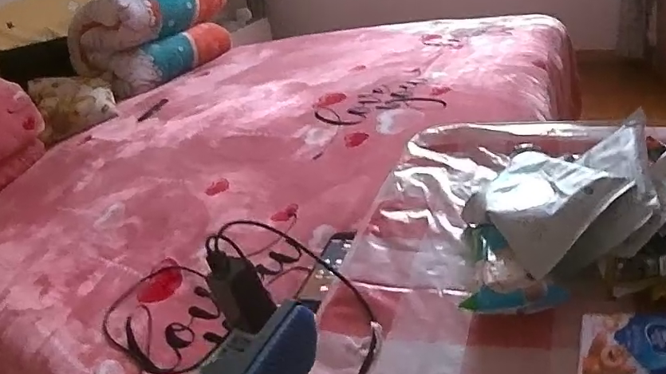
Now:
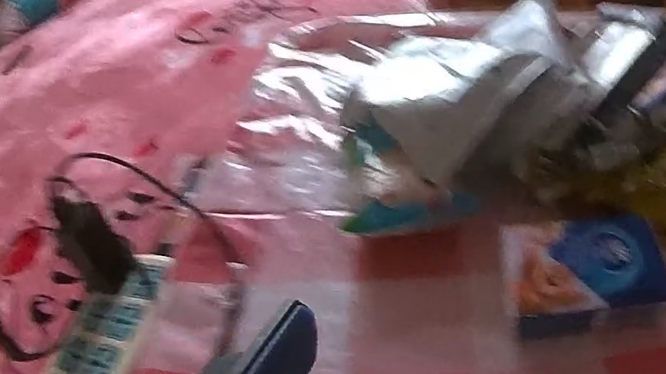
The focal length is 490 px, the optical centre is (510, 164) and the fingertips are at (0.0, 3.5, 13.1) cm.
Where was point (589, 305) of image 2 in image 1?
out of view
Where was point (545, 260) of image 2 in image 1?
[610, 341]
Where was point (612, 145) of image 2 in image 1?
out of view
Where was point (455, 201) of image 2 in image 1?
[548, 292]
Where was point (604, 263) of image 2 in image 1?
[653, 346]
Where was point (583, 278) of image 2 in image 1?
[636, 356]
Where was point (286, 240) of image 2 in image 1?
[416, 309]
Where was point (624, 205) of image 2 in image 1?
out of view
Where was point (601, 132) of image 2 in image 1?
out of view
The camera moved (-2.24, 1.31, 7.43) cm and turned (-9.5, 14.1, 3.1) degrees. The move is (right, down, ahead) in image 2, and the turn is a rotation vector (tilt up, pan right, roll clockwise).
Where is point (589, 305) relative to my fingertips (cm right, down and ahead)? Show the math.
Match in image 1: out of view, so can't triangulate
Depth ≈ 19.8 cm
Right of the camera ≈ 3.3 cm
Down from the camera ≈ 5.9 cm
From the fingertips = (right, down, depth) - fingertips = (3.3, 5.9, 19.8) - (0.0, 3.5, 13.1) = (3.3, 2.4, 6.7) cm
Between the fingers? no
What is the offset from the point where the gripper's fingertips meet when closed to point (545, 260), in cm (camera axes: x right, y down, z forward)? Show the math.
Match in image 1: (610, 341)
Lens distortion: too large to triangulate
Depth ≈ 21.5 cm
Right of the camera = (x - centre x) · depth / focal length = (545 - 510) · 21.5 / 490 = 1.5 cm
Down from the camera = (y - centre y) · depth / focal length = (260 - 164) · 21.5 / 490 = 4.2 cm
From the fingertips = (right, down, depth) - fingertips = (1.5, 4.2, 21.5) - (0.0, 3.5, 13.1) = (1.5, 0.7, 8.4) cm
Between the fingers? no
